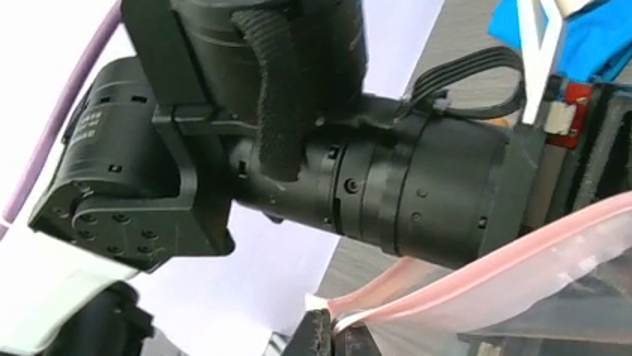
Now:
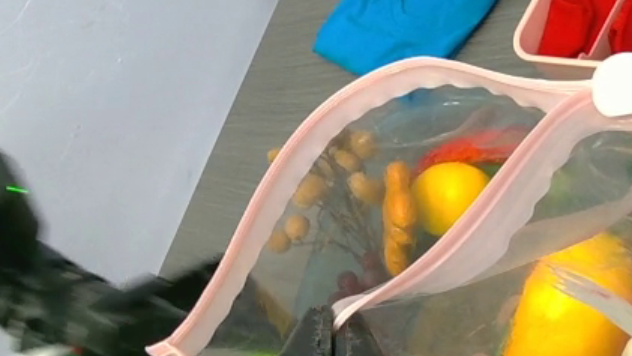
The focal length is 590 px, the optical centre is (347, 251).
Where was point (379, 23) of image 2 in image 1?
out of view
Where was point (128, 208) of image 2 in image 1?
hidden
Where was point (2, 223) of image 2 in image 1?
moved
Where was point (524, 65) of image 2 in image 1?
out of view
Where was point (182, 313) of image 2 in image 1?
hidden
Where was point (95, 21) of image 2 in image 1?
hidden
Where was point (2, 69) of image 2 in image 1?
hidden
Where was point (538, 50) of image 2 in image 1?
out of view
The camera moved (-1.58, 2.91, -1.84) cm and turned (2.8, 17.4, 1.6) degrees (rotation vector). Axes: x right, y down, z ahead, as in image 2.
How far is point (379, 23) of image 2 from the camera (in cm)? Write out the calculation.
In image 1: out of view, so can't triangulate
Depth ~ 71.2 cm
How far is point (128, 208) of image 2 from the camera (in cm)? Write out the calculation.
In image 1: hidden, so can't triangulate
Depth ~ 91.1 cm
